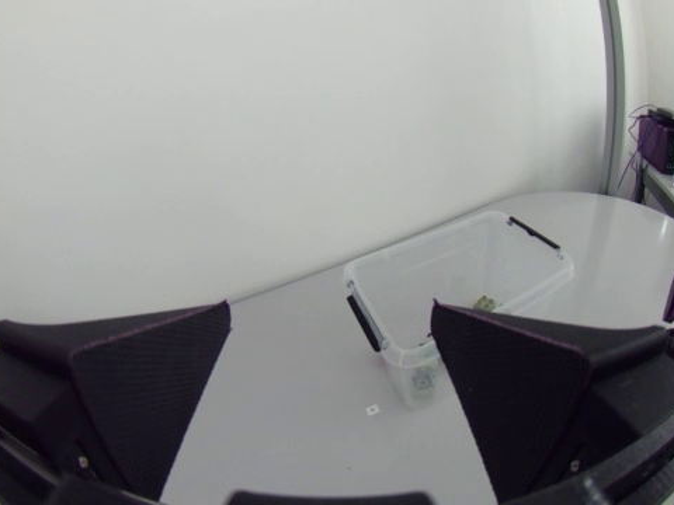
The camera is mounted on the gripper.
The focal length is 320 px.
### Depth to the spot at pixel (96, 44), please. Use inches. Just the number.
14.0

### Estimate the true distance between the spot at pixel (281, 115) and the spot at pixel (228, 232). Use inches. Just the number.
10.2

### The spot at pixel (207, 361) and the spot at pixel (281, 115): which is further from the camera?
spot at pixel (281, 115)

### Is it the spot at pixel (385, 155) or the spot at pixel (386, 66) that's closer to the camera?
spot at pixel (386, 66)

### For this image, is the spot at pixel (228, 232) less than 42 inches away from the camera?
yes

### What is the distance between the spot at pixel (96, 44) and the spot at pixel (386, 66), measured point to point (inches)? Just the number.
23.2

